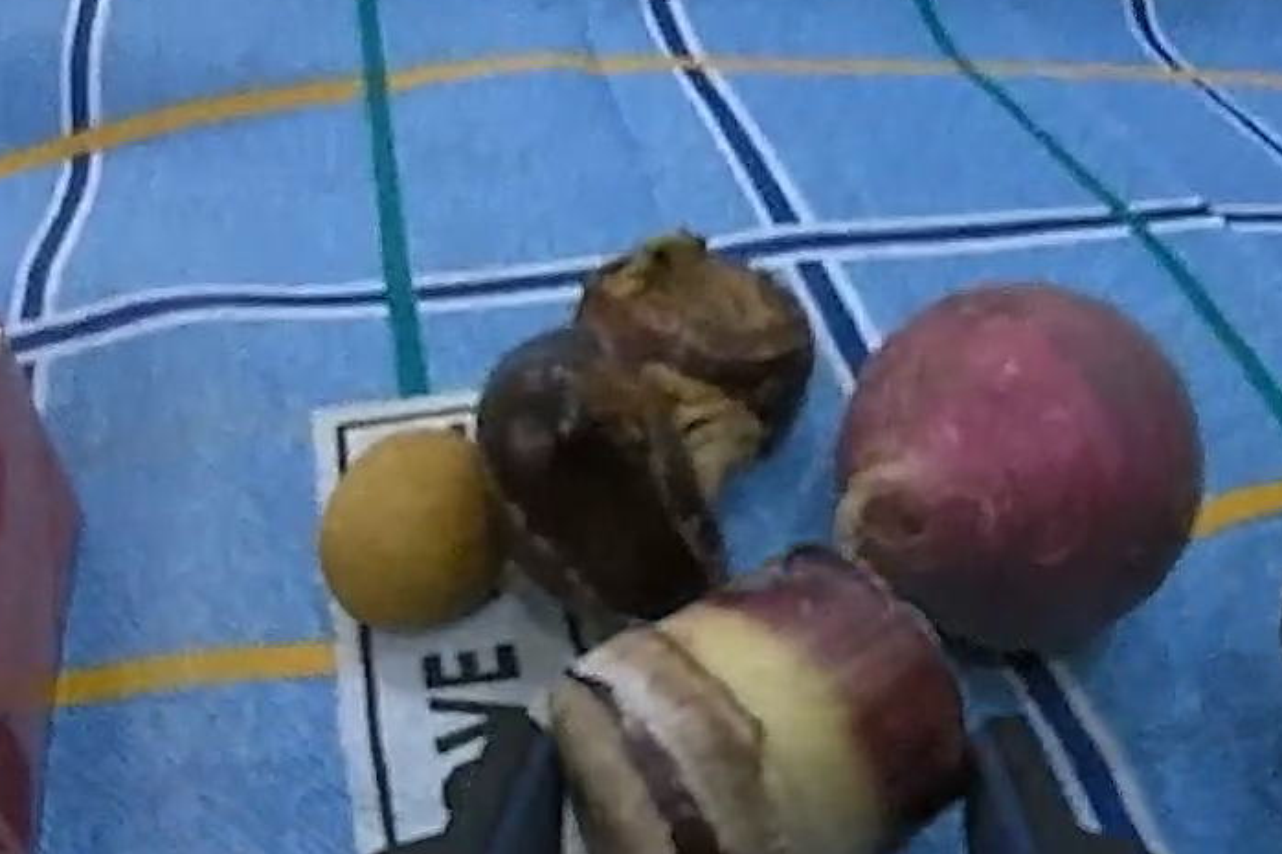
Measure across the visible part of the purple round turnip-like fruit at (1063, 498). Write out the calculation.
Actual size ≈ 5.0 cm
Opposite edges: (882, 346), (1162, 581)
Apparent size = √((1162 - 882)² + (581 - 346)²) = 366 px
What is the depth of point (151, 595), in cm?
15.3
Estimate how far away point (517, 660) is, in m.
0.152
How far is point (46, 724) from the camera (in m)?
0.135
